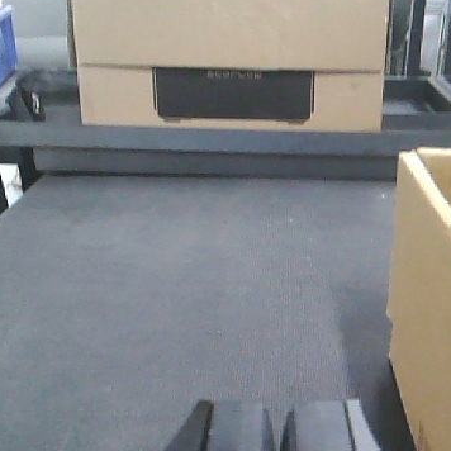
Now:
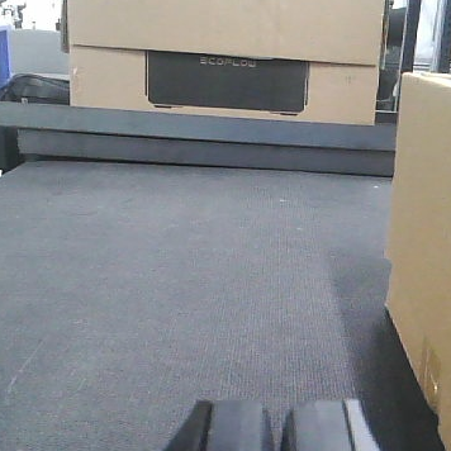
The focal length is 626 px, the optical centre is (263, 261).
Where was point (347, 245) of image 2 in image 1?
[354, 275]
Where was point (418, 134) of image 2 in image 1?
[413, 228]
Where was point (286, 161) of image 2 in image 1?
[295, 169]
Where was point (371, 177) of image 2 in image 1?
[379, 183]
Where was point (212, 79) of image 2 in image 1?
[219, 92]
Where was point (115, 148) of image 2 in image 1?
[128, 164]
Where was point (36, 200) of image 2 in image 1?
[57, 232]
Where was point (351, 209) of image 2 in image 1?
[358, 227]
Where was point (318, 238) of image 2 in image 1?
[326, 268]
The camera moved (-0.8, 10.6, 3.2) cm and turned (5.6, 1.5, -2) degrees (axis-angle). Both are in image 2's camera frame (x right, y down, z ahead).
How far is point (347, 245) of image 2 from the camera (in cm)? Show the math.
In image 1: (354, 275)
Lens distortion: small
Corrected for the turn = (354, 275) rotated by (-5.6, -1.5, 2) degrees = (336, 339)
Shift in y = 339 - 245 = 94 px
Pixels from centre = 339 - 261 = 78 px
Depth = (focal length × move down - pixels from centre × move ahead) / shift = (626 × 10.6 - 78 × 3.2) / 94 = (6635.6 - 249.6) / 94 = 6386 / 94 = 67.9 cm
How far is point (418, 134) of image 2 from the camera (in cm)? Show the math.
In image 1: (413, 228)
Lens distortion: small
Corrected for the turn = (413, 228) rotated by (-5.6, -1.5, 2) degrees = (396, 294)
Shift in y = 294 - 134 = 160 px
Pixels from centre = 294 - 261 = 33 px
Depth = (focal length × move down - pixels from centre × move ahead) / shift = (626 × 10.6 - 33 × 3.2) / 160 = (6635.6 - 105.6) / 160 = 6530 / 160 = 40.8 cm
